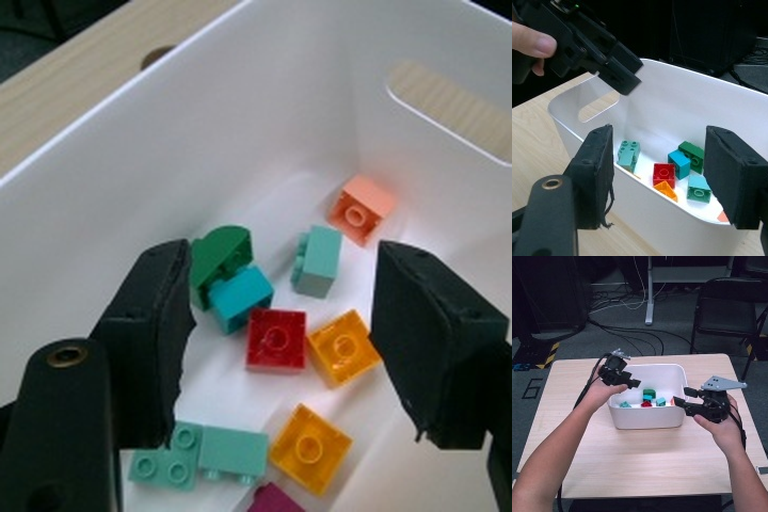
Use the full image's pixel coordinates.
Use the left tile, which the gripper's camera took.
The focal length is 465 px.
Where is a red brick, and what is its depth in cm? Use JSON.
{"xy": [278, 340], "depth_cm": 25.4}
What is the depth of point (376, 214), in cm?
28.3
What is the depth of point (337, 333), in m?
0.26
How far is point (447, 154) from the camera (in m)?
0.25
